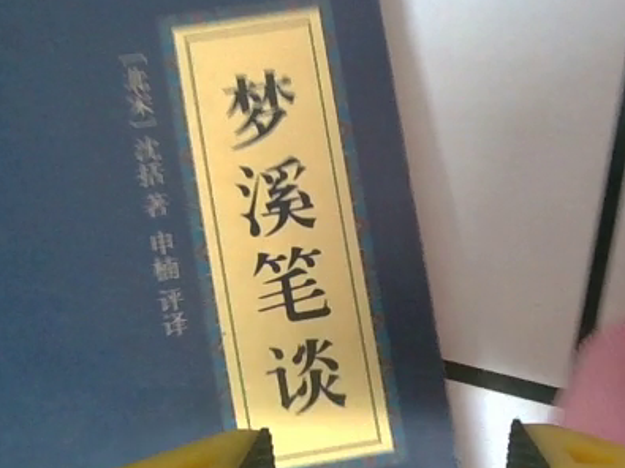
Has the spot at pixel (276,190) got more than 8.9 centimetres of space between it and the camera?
yes

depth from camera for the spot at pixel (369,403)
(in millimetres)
130 millimetres

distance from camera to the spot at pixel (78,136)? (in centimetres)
13.9 centimetres

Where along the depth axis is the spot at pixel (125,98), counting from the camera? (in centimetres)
13.8 centimetres

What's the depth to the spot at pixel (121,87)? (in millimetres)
138 millimetres

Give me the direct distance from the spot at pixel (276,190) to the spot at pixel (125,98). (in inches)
1.5 inches

